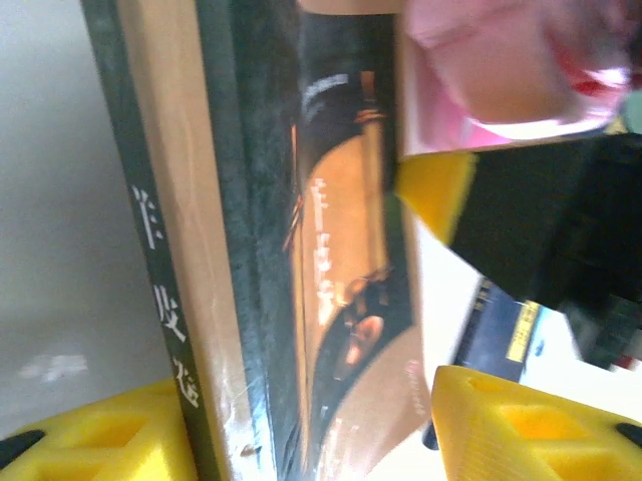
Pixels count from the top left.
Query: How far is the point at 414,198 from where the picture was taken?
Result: 154 mm.
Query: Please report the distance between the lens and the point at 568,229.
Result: 129 mm.
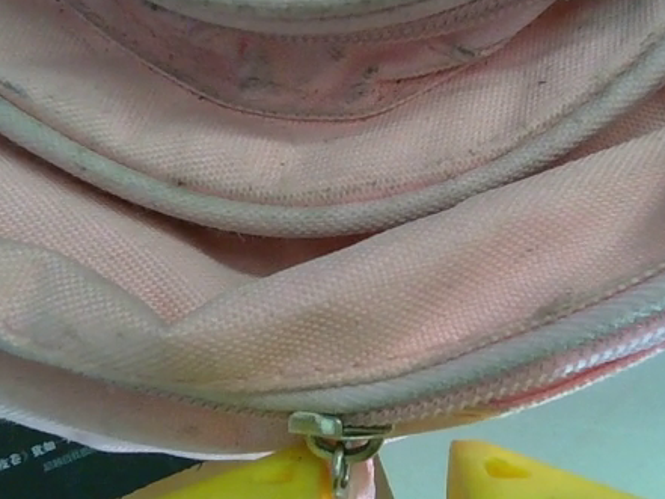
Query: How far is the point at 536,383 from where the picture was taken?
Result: 71 mm.
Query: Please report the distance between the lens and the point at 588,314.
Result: 67 mm.
